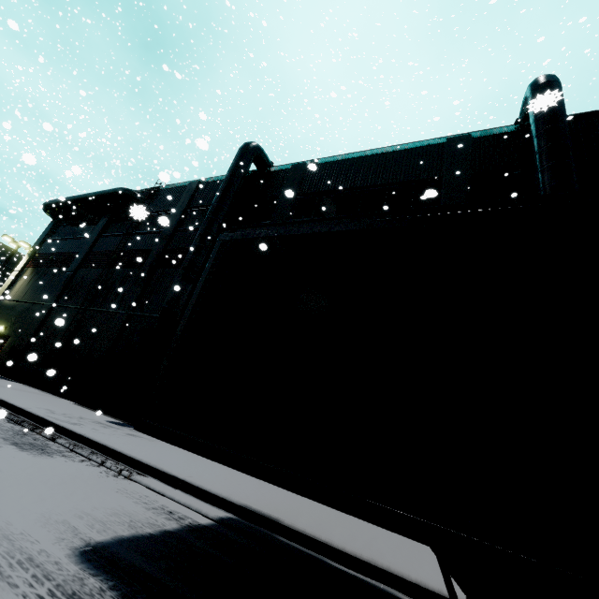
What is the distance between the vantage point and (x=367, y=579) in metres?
4.05

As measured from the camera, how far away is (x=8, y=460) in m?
5.00

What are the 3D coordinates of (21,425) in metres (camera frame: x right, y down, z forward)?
(-7.17, 3.25, 7.74)

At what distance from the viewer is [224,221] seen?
15172 millimetres

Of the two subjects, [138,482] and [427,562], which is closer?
[427,562]

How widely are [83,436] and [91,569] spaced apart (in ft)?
18.6

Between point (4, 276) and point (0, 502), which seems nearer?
point (0, 502)

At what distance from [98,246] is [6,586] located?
78.1 ft

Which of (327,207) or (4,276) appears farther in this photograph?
(4,276)

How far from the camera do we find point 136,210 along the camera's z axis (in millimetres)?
2865

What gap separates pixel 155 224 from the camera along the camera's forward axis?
20.4 metres

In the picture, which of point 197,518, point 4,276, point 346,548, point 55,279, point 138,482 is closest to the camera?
point 346,548

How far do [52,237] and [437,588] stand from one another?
33.3 metres

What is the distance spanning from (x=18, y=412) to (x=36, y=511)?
727cm

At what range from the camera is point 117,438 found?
8.16 meters

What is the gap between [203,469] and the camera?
7297mm

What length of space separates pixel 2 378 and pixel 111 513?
732 inches

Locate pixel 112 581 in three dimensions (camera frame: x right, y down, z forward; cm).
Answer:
(-165, 250, 265)

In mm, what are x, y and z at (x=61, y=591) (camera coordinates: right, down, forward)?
(-1880, 2308, 2363)

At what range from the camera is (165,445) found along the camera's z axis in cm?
936

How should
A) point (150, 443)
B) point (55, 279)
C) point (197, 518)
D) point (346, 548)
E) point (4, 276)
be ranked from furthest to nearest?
1. point (4, 276)
2. point (55, 279)
3. point (150, 443)
4. point (197, 518)
5. point (346, 548)

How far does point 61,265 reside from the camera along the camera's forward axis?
2256 centimetres

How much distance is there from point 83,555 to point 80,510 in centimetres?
119
